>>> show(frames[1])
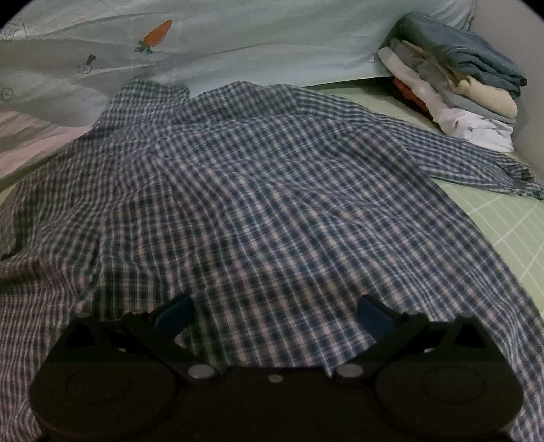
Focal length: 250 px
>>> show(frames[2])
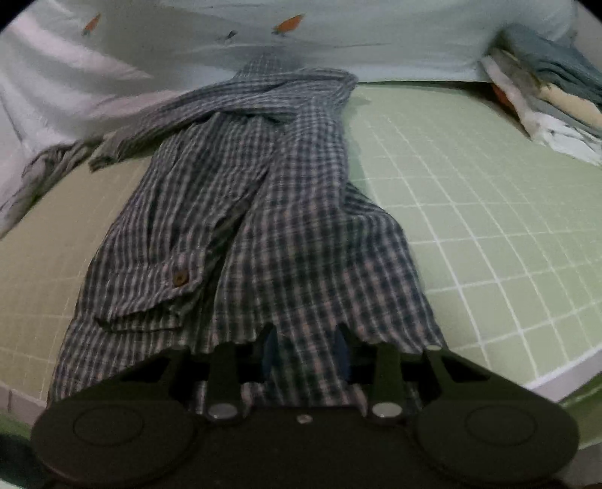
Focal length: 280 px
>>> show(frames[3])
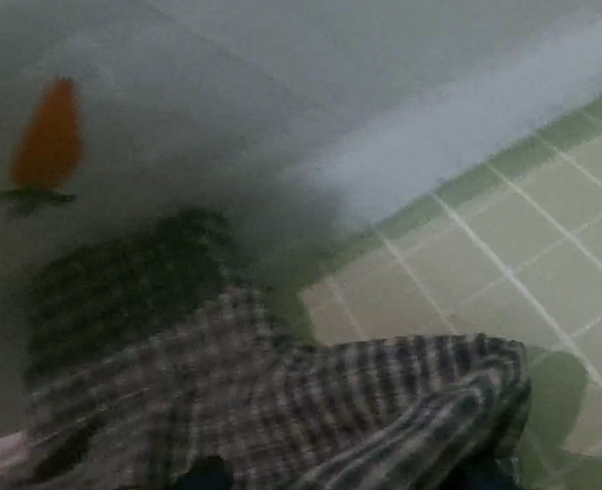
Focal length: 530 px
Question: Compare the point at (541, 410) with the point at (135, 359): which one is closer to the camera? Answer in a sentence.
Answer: The point at (541, 410) is closer to the camera.

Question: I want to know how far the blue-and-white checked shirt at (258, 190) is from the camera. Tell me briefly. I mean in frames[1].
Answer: About 21.1cm.

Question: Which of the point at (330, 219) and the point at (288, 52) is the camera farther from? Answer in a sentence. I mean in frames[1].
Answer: The point at (288, 52) is the farther one.

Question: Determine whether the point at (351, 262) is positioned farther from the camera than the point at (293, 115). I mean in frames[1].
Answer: No

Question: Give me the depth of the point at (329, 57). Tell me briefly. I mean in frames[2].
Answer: 48.6cm or so.

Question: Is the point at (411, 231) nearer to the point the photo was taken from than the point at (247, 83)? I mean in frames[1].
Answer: Yes

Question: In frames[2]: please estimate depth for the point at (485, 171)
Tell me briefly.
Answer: Roughly 26.4cm from the viewpoint.

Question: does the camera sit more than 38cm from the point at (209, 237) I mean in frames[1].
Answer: No

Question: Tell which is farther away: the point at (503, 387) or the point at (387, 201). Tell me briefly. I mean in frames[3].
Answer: Looks like the point at (387, 201).

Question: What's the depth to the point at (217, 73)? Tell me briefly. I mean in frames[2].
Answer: Close to 50.5cm.

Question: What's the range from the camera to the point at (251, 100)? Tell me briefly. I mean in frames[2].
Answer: Somewhere near 35.1cm.

